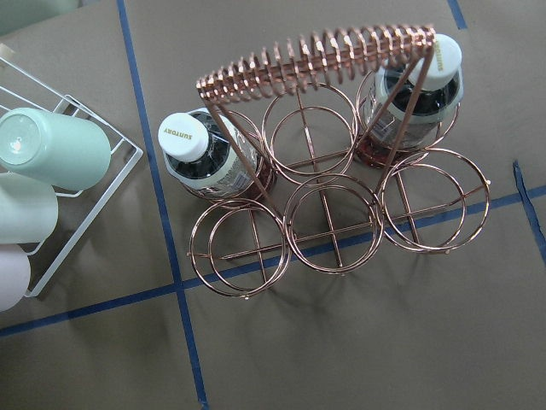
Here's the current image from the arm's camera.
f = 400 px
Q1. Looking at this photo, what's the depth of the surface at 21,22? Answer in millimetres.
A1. 591 millimetres.

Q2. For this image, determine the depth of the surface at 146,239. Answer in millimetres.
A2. 485 millimetres.

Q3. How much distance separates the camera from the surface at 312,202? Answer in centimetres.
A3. 46.2 centimetres.

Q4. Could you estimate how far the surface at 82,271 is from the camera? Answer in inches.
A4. 19.3 inches.

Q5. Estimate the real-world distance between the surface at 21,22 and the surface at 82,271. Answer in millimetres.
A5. 396 millimetres.

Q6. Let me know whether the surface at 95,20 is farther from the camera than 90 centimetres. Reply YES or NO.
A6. NO.

